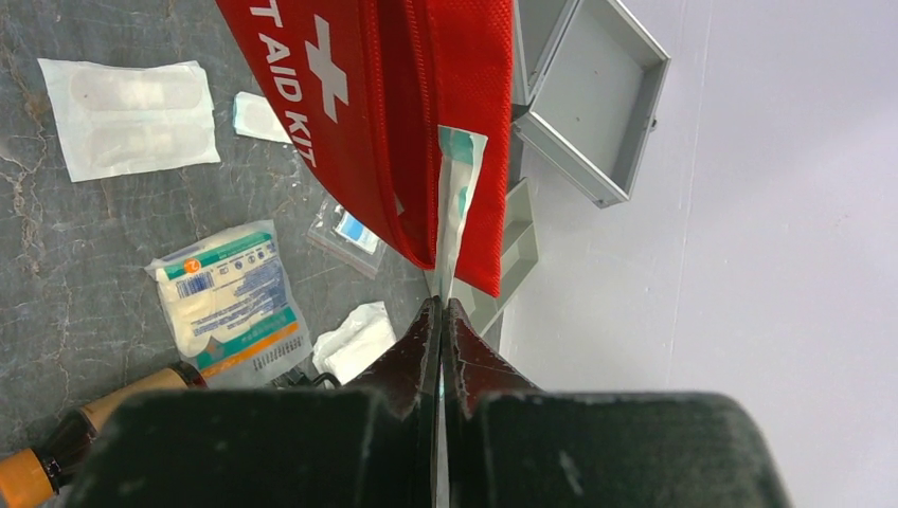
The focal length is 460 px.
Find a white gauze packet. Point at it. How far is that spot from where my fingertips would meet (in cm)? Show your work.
Where the fingertips would meet: pixel (441, 307), depth ≈ 15.0 cm
White gauze packet: pixel (136, 124), depth ≈ 27.4 cm
Forward = object depth - fingertip depth = 27.4 - 15.0 = 12.4 cm
Right of the fingertips ≈ -18.6 cm
Down from the fingertips ≈ -9.6 cm
Total distance = √(forward² + right² + down²) = √(12.4² + (-18.6)² + (-9.6)²) = 24.3 cm
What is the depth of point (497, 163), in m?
0.14
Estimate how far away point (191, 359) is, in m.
0.32
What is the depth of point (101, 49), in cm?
26.1
